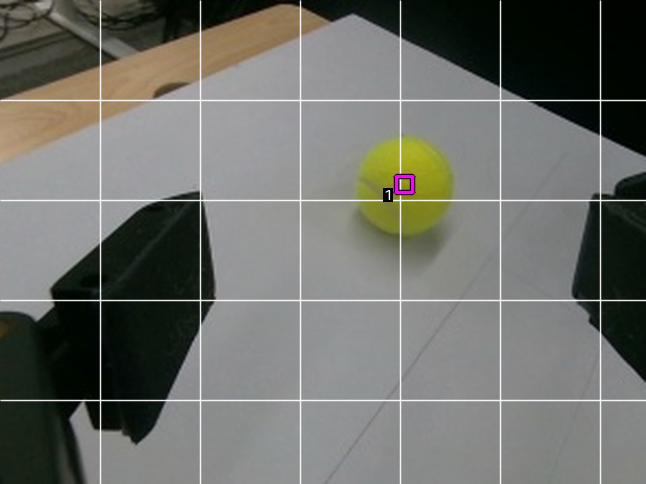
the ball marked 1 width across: 63mm.
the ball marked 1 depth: 296mm.
